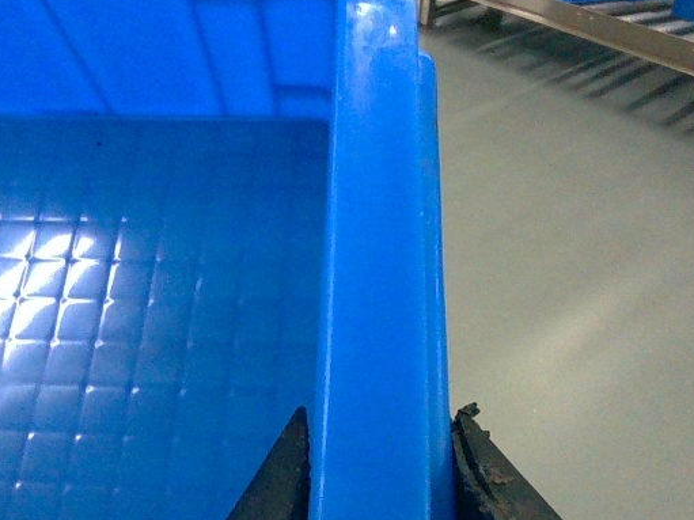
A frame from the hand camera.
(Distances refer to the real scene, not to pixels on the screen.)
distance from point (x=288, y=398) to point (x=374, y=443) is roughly 15.8 centimetres
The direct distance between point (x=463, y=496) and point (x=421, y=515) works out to 1.0 centimetres.
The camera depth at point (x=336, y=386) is 7.5 centimetres.
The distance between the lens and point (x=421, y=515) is 6.6 centimetres.
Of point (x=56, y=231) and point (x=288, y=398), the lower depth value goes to point (x=288, y=398).
